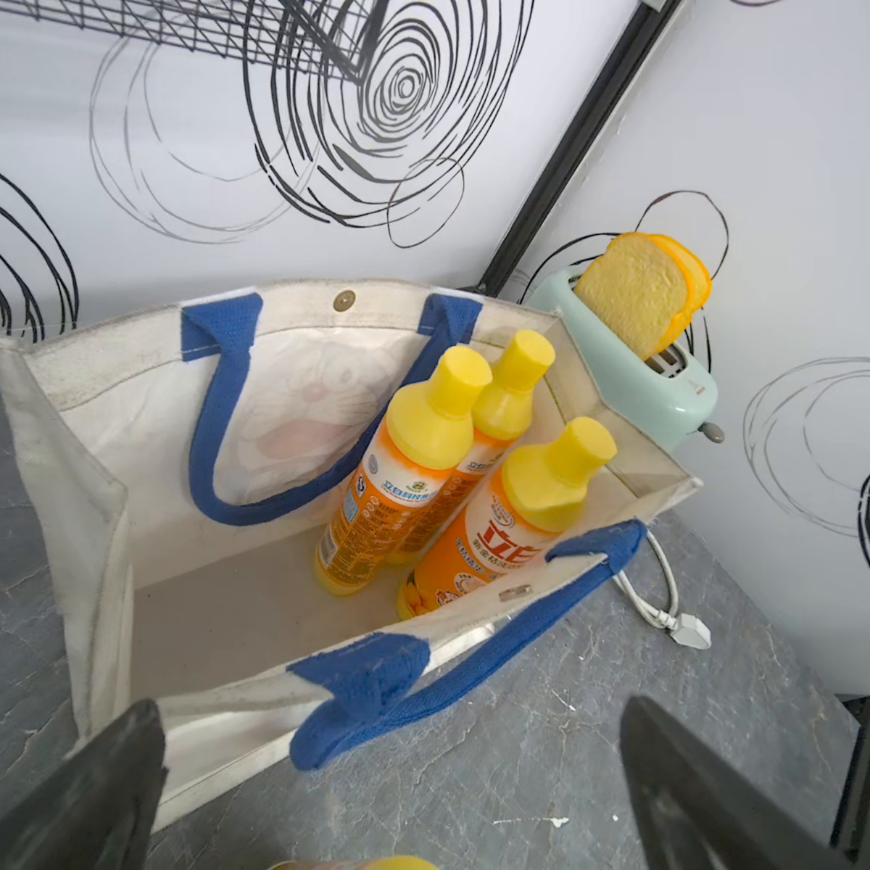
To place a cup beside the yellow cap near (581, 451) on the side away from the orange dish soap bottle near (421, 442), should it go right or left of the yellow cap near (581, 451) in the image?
Right

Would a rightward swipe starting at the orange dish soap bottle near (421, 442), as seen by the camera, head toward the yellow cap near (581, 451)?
Yes

